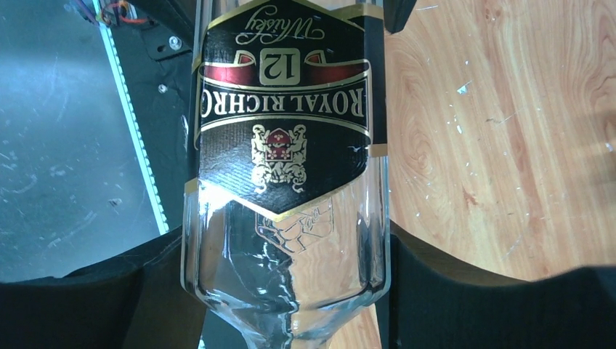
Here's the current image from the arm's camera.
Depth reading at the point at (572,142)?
approx. 32.3 centimetres
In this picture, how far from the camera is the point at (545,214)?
approx. 32.8 centimetres
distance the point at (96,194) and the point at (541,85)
approx. 50.2 centimetres
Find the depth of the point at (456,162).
approx. 33.2 centimetres
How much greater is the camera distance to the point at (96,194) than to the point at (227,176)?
approx. 26.8 centimetres
